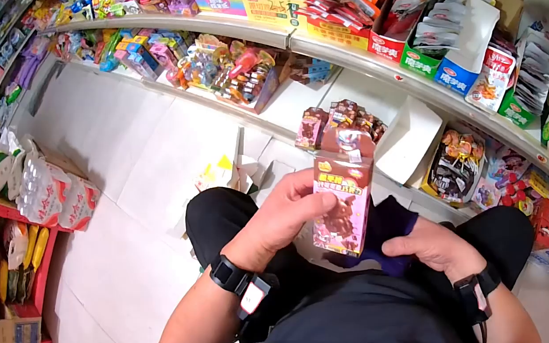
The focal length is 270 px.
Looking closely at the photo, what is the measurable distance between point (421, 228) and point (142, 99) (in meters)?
1.521

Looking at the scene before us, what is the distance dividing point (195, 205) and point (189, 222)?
0.114 feet

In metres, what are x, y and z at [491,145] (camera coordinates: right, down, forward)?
(0.785, -0.131, 0.775)

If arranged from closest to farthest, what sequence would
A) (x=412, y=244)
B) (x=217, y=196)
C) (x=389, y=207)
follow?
(x=412, y=244)
(x=389, y=207)
(x=217, y=196)

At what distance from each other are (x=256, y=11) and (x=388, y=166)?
58.0cm

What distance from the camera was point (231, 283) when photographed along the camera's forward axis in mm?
321

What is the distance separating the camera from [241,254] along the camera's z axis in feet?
1.080

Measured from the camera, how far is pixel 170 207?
103.8 centimetres

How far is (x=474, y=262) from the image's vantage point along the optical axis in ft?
0.927

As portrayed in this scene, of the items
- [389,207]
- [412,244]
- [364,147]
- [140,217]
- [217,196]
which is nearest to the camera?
[364,147]

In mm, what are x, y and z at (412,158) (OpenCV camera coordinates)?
(398, -48, 725)

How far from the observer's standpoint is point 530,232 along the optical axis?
361 millimetres

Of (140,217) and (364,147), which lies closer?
(364,147)

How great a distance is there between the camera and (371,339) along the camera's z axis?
23.5 cm

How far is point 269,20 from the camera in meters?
0.550

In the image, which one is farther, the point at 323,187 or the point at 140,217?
the point at 140,217

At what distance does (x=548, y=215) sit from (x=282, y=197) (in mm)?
848

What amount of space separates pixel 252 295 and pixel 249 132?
897mm

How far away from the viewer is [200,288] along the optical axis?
12.88 inches

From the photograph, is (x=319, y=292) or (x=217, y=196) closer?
(x=319, y=292)

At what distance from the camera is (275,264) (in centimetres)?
46.8

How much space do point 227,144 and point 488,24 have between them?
0.945 meters

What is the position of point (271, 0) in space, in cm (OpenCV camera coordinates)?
(-2.5, -36.0, 49.3)
